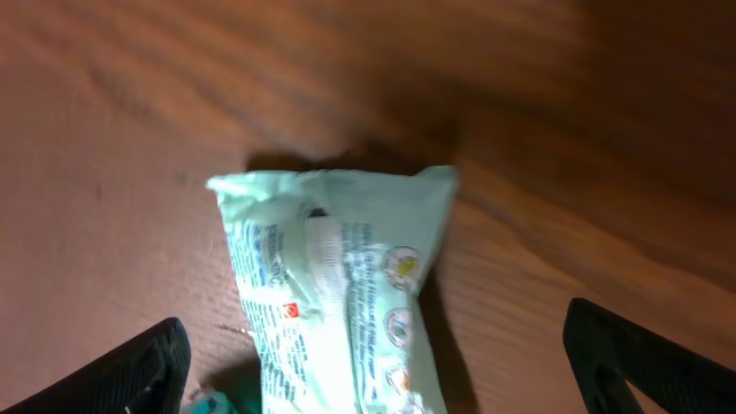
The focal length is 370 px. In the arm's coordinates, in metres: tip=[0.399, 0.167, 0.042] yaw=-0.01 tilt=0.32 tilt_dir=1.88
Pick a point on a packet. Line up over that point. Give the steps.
Packet: pixel (334, 230)
Going straight down, the gripper lands at: (372, 305)
Gap right in the image ≈ -0.013 m
Gap up in the image ≈ 0.024 m
Image right, in the arm's axes = (cos(yaw), sin(yaw)) = (cos(-0.01), sin(-0.01)) = (1.000, -0.010)
Image up, in the arm's axes = (-sin(yaw), cos(yaw)) = (0.010, 1.000)
Move = gap right × image right + gap up × image up = -0.013 × (1.000, -0.010) + 0.024 × (0.010, 1.000) = (-0.013, 0.024) m
Target = tip + move = (0.399, 0.167) + (-0.013, 0.024) = (0.386, 0.191) m
Length of the move = √((-0.013)² + 0.024²) = 0.027 m
Lined up to begin with (within 0.02 m)? 0.027 ≥ 0.02, so no
